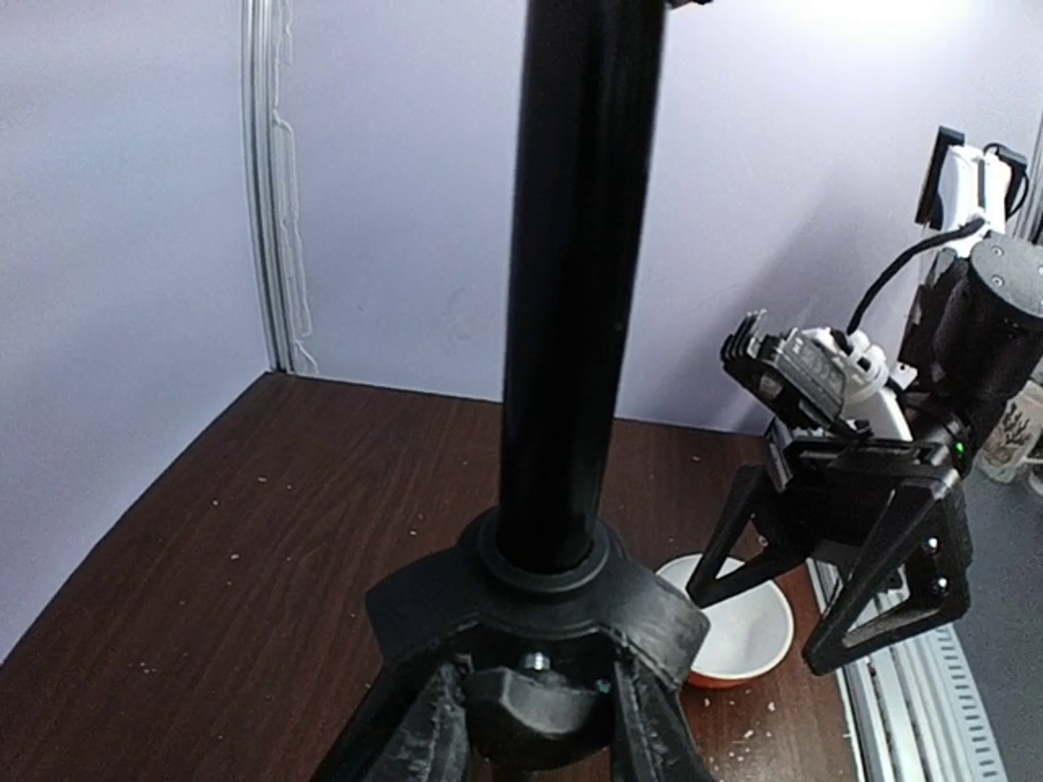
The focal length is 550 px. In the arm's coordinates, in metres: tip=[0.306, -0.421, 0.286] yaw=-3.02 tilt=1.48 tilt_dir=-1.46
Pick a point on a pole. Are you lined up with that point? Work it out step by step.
Pole: pixel (592, 49)
Spot straight below the gripper: (542, 686)
Gap right in the image ≈ 0.002 m
Gap up in the image ≈ 0.011 m
Image right, in the arm's axes = (cos(yaw), sin(yaw)) = (cos(-3.02), sin(-3.02)) = (-0.993, -0.121)
Image up, in the arm's axes = (-sin(yaw), cos(yaw)) = (0.121, -0.993)
Move = gap right * image right + gap up * image up = 0.002 * (-0.993, -0.121) + 0.011 * (0.121, -0.993) = (-0.001, -0.011) m
Target = tip + move = (0.306, -0.421) + (-0.001, -0.011) = (0.305, -0.432) m
Length of the move = sqrt((-0.001)^2 + (-0.011)^2) = 0.011 m
Lined up (within 0.02 m)? 0.011 < 0.02, so yes
